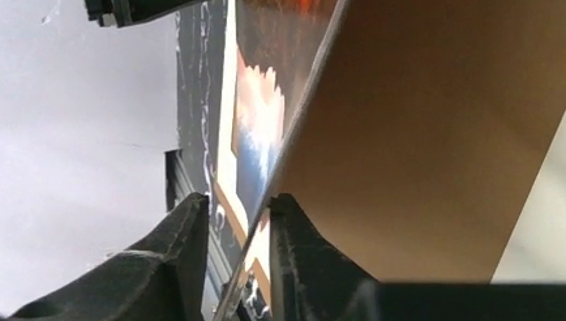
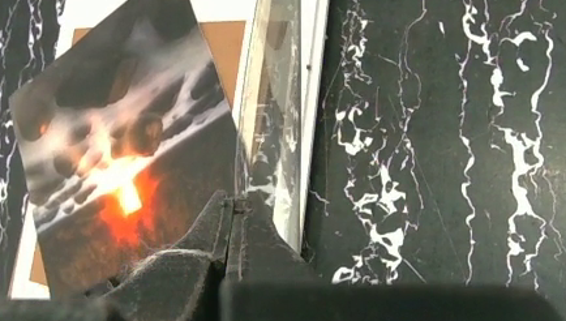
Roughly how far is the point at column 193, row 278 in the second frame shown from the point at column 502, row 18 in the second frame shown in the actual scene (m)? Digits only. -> 0.405
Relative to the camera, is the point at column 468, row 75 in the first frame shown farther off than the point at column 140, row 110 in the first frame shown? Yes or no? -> No.
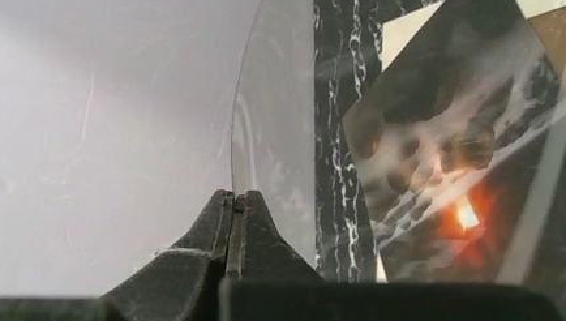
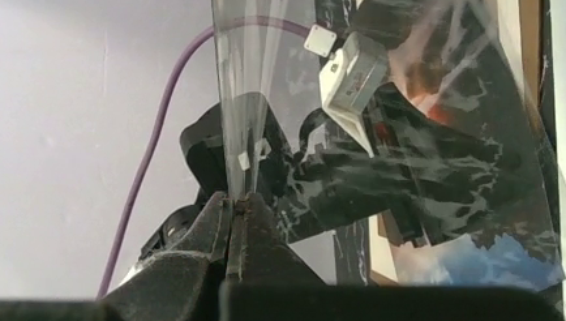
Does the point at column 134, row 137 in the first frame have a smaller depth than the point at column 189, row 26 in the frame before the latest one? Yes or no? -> Yes.
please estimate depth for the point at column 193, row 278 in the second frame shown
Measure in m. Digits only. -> 0.086
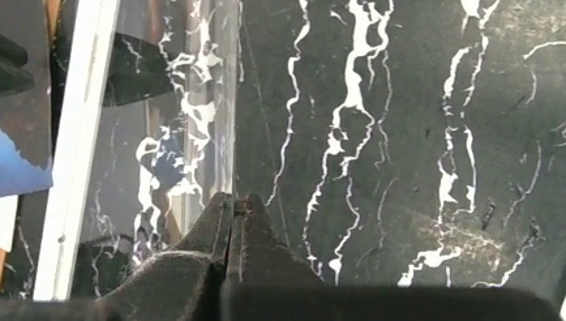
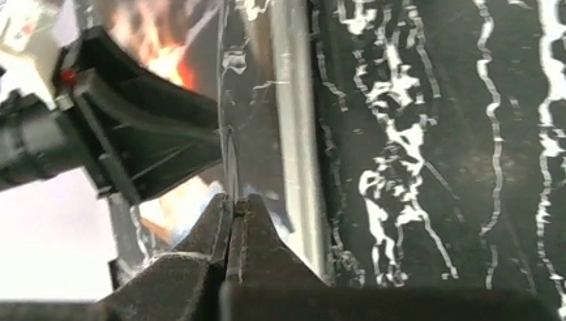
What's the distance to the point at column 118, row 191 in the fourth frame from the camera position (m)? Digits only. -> 0.828
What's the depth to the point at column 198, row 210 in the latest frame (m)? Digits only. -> 0.609
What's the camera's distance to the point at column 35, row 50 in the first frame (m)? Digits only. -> 0.545
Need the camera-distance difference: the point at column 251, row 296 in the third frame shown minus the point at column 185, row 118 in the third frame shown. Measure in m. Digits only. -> -0.751
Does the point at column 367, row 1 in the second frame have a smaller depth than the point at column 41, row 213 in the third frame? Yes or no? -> Yes.
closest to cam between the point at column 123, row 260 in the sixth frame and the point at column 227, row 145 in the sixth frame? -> point at column 227, row 145 in the sixth frame
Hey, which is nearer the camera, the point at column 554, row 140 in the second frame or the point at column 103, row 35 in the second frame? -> point at column 554, row 140 in the second frame
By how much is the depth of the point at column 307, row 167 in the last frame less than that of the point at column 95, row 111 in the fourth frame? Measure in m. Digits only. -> 0.403
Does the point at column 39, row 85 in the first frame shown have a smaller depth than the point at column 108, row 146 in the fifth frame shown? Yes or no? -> No.
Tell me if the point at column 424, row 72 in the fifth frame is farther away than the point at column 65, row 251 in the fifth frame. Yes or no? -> No.
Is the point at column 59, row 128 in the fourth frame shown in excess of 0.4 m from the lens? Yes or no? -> Yes.
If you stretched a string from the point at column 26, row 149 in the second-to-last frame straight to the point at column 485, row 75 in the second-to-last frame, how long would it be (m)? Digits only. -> 0.324
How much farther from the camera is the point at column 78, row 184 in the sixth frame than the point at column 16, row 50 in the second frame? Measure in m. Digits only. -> 0.136
